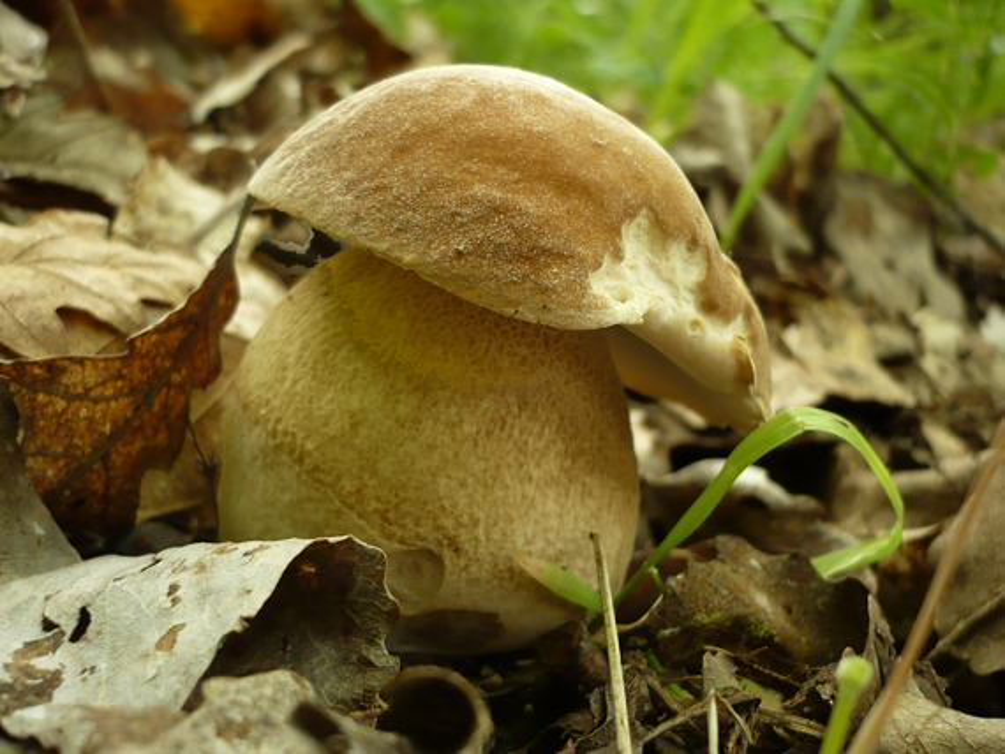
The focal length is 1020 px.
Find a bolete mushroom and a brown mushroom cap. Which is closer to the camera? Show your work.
Bolete mushroom: pixel (478, 346), depth ≈ 18.0 cm
Brown mushroom cap: pixel (535, 221), depth ≈ 15.9 cm
Comparison: 15.9 < 18.0
Closer: brown mushroom cap
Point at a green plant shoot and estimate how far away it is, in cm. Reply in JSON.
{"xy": [725, 481], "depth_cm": 18.6}
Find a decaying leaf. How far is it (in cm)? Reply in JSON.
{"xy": [759, 610], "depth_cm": 18.6}
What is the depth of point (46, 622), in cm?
15.4
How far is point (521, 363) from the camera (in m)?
0.18
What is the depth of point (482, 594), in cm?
17.9
